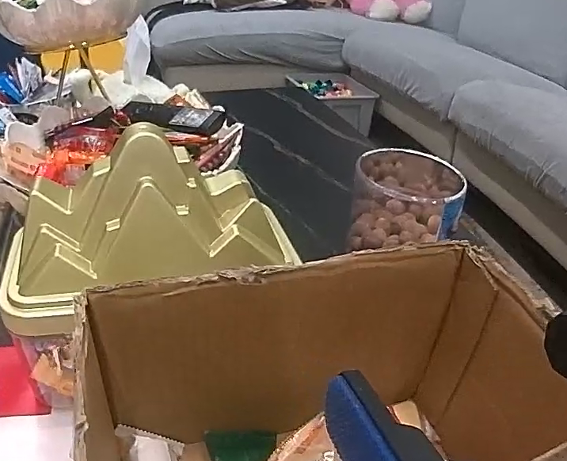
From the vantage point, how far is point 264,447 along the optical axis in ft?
0.986

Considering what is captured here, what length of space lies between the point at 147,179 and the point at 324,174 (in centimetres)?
44.0

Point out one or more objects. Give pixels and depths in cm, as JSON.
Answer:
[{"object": "gold mountain-shaped lid", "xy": [156, 207], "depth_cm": 29.1}, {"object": "dark table", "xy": [314, 139], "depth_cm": 82.0}, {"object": "tiered dish", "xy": [77, 13], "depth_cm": 42.3}, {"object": "cardboard box", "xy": [291, 341], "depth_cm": 27.9}]

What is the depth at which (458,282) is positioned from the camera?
30.0 cm

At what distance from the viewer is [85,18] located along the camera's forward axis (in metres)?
0.435

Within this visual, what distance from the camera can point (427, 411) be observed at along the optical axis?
0.338 metres

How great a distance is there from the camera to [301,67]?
1.887 meters

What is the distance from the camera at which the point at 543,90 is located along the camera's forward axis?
1.324 m

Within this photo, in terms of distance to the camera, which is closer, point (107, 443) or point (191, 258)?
point (107, 443)

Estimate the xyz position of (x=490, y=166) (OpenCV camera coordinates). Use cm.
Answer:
(56.5, -16.8, 122.2)

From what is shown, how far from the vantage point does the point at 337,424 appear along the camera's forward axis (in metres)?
0.110

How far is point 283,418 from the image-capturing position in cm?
31.7

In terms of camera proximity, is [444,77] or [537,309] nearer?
[537,309]

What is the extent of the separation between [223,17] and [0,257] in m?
1.634

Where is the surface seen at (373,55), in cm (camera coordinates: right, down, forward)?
(35.0, -62.2, 167.7)

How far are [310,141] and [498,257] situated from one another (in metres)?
0.764

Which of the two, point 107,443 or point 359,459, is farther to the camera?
point 107,443

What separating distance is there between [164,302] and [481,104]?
1.168 metres
